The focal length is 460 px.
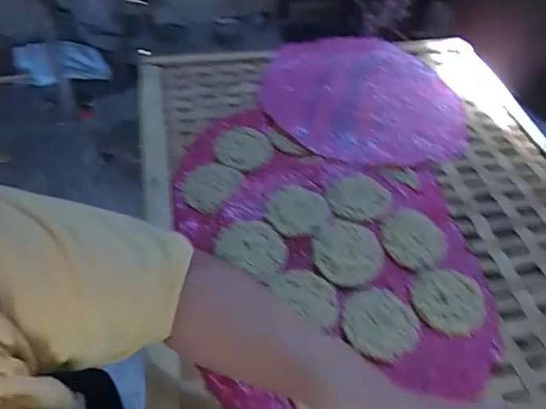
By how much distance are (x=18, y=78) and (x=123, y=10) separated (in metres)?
0.598

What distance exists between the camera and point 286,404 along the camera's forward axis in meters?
0.423

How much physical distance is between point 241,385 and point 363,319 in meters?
0.142

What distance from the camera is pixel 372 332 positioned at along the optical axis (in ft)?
1.548

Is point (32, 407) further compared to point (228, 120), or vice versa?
point (228, 120)

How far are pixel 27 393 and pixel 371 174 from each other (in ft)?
1.590

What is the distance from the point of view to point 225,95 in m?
0.743

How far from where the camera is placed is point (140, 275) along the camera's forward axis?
12.30 inches

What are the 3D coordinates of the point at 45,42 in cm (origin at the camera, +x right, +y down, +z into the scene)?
(-113.1, -81.0, 236.4)

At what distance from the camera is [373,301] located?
1.632 ft

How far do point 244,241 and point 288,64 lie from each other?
16.30 inches

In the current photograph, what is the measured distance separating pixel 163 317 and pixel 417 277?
1.014 ft

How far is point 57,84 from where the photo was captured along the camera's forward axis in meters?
2.214

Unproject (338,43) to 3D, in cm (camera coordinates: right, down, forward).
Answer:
(12.1, -29.7, 85.0)

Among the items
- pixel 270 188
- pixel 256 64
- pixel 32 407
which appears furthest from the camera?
pixel 256 64

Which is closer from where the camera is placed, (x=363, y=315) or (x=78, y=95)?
(x=363, y=315)

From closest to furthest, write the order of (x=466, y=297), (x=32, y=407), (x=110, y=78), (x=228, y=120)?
(x=32, y=407) < (x=466, y=297) < (x=228, y=120) < (x=110, y=78)

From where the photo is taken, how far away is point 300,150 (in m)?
0.658

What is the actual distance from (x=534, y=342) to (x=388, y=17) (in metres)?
1.890

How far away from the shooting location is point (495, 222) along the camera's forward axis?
1.977 feet

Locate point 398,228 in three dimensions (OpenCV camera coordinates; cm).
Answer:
(15.2, 2.9, 55.3)

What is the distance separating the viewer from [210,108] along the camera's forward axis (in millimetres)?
715

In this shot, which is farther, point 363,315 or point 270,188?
point 270,188
